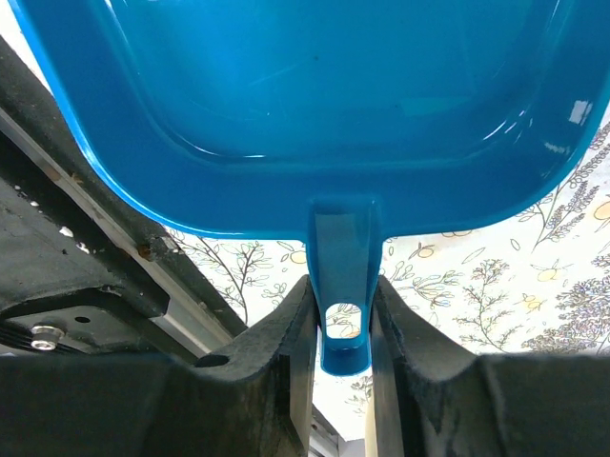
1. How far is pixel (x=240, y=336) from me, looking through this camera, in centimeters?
Somewhere near 9.3 cm.
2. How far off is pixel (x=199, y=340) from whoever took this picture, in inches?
Somewhere near 9.5 in.
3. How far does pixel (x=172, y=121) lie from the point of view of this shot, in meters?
0.117 m.
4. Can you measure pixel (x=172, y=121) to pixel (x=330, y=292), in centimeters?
They're about 6.5 cm apart.
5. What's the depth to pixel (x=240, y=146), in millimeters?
Roughly 122 mm from the viewpoint.
